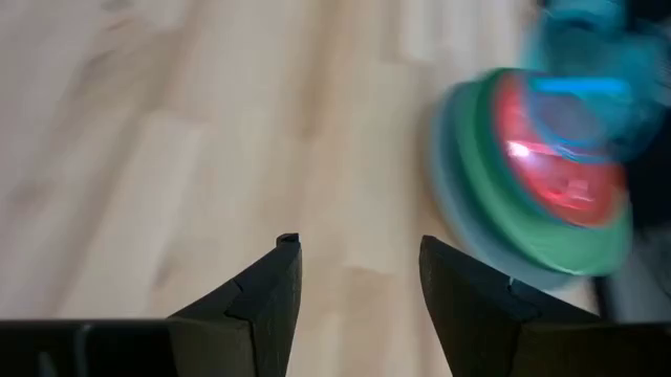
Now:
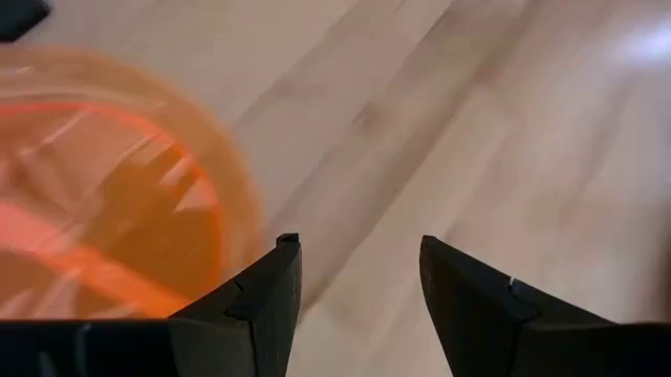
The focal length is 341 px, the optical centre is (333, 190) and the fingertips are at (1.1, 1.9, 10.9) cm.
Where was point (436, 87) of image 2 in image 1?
[100, 135]
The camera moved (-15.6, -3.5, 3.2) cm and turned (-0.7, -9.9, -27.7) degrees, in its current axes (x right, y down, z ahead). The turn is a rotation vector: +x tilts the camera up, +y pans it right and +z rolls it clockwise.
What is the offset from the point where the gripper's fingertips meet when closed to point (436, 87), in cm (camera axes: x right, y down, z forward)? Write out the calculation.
Same point in image 1: (100, 135)
Lens distortion: small
Without the rotation = (100, 135) rotated by (0.7, 9.9, 27.7) degrees = (222, 55)
Parallax in x = 222 - 436 = -214 px
Pixels from centre = 222 - 333 = -111 px
Depth = (focal length * move right - pixels from centre * move ahead) / parallax = (341 * (-15.6) - (-111) * 3.2) / (-214) = (-5319.6 - (-355.2)) / (-214) = -4964.4 / (-214) = 23.2 cm
Right of the camera = (x - centre x) * depth / focal length = (436 - 333) * 23.2 / 341 = 7.0 cm
Down from the camera = (y - centre y) * depth / focal length = (87 - 190) * 23.2 / 341 = -7.0 cm
From the fingertips = (right, down, depth) - fingertips = (7.0, -7.0, 23.2) - (1.1, 1.9, 10.9) = (5.9, -8.9, 12.3) cm
Between the fingers? no
